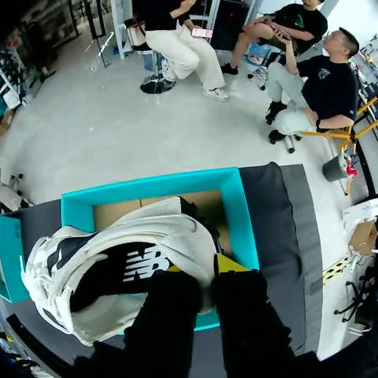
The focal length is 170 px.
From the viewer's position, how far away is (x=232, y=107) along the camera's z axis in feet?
4.834

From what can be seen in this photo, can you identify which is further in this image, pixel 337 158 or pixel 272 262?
pixel 337 158

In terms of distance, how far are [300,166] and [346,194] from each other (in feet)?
5.385

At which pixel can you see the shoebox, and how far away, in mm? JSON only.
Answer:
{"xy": [236, 213], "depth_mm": 338}

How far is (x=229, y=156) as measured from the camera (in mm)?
1327

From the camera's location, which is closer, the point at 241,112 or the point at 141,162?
the point at 141,162

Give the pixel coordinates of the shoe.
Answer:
[118, 268]

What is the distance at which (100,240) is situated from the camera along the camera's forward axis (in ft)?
0.348

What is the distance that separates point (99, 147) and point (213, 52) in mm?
1277

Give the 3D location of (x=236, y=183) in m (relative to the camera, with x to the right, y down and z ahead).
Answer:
(0.091, -0.012, 0.307)

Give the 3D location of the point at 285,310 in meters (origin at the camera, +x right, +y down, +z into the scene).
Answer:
(0.293, 0.387, 0.347)

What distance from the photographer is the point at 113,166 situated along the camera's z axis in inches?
50.04

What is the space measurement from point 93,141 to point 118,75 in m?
0.993

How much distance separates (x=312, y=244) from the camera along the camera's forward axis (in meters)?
0.407

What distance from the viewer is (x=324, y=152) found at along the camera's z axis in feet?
4.668

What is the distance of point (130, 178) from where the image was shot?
1.251 meters

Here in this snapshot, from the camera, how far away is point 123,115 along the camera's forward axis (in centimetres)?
140.1

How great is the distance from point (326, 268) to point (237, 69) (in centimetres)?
247.9

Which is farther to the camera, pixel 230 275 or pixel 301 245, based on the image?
pixel 301 245
